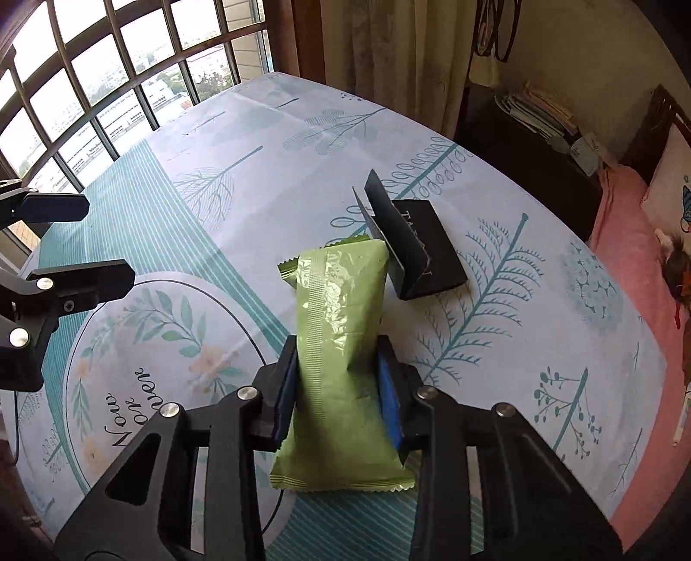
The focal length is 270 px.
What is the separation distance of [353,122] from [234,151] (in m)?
0.106

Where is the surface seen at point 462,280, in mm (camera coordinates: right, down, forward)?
(65, 5, 128)

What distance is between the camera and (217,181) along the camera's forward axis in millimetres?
178

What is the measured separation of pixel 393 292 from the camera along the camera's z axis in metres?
0.128

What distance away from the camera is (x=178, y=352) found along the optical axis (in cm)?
11.6

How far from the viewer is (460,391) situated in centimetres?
10.4

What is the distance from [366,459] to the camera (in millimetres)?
77

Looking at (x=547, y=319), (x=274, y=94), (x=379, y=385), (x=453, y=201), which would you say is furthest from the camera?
(x=274, y=94)

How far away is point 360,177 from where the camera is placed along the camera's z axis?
0.172 meters

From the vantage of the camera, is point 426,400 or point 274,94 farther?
point 274,94

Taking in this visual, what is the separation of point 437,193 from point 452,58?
680 millimetres

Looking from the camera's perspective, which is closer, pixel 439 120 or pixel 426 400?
pixel 426 400

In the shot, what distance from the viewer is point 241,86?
28.2 centimetres

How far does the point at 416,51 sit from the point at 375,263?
0.712m

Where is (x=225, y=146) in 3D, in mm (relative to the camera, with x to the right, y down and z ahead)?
(-100, -110, 202)

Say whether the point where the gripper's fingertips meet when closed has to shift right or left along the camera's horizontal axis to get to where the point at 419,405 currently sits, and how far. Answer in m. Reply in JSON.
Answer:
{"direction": "right", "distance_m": 0.024}

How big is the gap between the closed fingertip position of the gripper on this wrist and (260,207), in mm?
98

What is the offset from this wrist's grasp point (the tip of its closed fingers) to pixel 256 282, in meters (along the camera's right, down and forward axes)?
(-0.044, -0.030, 0.006)

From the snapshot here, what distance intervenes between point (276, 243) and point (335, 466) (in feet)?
0.382

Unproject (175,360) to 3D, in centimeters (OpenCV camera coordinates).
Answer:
(-8.5, 4.7, 11.4)

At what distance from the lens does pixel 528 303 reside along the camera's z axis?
0.122 m

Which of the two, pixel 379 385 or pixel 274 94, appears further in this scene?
pixel 274 94

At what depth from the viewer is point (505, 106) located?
1.884 feet

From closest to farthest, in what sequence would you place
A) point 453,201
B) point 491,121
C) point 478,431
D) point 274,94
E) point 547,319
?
point 478,431
point 547,319
point 453,201
point 274,94
point 491,121

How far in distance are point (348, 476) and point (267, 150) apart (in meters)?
0.216

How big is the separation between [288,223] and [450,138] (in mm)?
824

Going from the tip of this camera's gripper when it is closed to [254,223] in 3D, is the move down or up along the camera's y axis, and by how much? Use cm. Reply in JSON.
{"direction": "up", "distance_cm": 6.5}
